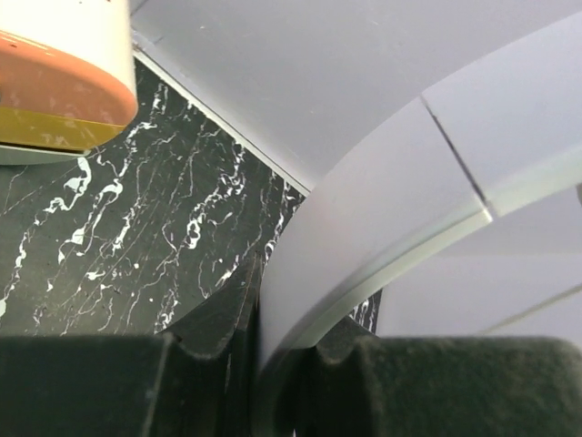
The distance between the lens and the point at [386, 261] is 6.6 centimeters.
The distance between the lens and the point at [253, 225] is 65.7 centimeters.
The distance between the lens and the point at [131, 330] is 48.1 centimeters.
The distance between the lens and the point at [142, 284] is 49.9 centimeters.
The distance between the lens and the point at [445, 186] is 6.4 centimeters.
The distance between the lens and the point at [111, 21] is 25.9 centimeters.
